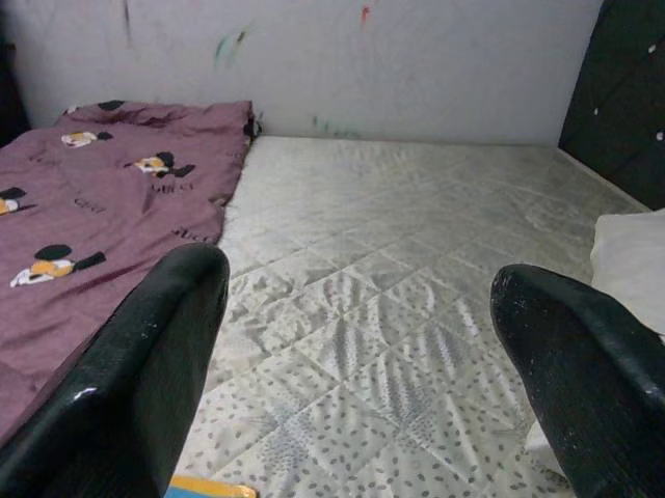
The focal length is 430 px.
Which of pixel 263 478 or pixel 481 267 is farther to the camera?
pixel 481 267

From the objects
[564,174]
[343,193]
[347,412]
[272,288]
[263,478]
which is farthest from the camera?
[564,174]

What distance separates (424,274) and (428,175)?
508 mm

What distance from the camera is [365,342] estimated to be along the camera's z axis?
615 millimetres

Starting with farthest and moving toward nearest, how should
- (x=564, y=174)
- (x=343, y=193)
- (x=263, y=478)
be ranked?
(x=564, y=174)
(x=343, y=193)
(x=263, y=478)

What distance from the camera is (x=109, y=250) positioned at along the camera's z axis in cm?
75.8

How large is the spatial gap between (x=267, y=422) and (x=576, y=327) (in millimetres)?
482

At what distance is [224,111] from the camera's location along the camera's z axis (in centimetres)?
133.9

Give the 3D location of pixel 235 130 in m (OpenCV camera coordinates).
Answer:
(-0.317, -0.378, 1.310)

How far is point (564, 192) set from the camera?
44.76 inches

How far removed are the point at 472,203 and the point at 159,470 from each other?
3.477 feet

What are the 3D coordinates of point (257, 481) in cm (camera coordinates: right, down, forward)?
(-8.3, 24.3, 43.6)

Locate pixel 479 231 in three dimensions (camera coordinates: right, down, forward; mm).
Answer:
(317, -41, 924)

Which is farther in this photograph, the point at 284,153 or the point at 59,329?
the point at 284,153

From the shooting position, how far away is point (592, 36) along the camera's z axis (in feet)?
4.148

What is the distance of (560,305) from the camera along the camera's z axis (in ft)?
0.247

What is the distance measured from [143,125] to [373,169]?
767mm

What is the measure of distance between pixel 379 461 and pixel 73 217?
2.555 feet

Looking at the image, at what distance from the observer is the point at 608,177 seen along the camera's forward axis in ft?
3.914

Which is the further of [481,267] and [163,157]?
[163,157]

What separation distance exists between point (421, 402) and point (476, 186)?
76.7cm

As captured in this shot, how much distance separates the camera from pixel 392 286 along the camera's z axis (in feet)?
2.410

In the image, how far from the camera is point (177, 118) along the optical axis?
1353mm
